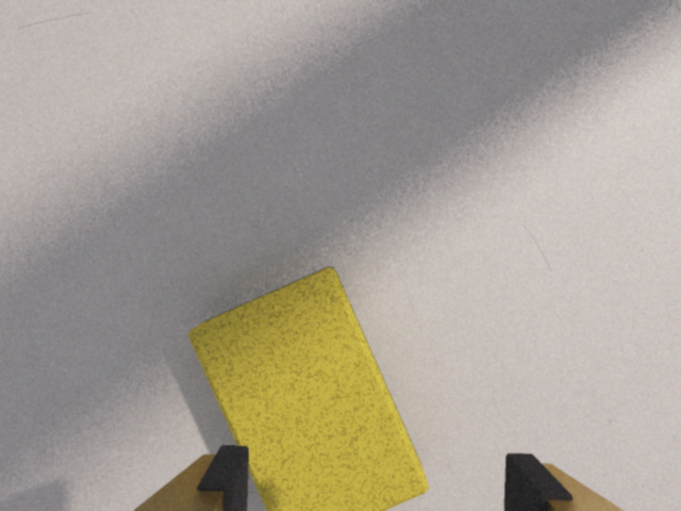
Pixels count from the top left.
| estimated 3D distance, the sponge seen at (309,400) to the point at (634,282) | 5.5in |
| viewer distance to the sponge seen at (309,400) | 8.9in |
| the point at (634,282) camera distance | 9.8in |
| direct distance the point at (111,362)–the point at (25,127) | 4.0in |
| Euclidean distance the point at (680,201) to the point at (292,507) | 7.7in |
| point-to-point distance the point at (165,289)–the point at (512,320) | 5.6in |
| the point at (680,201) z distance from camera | 9.8in |
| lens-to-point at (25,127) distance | 9.8in |
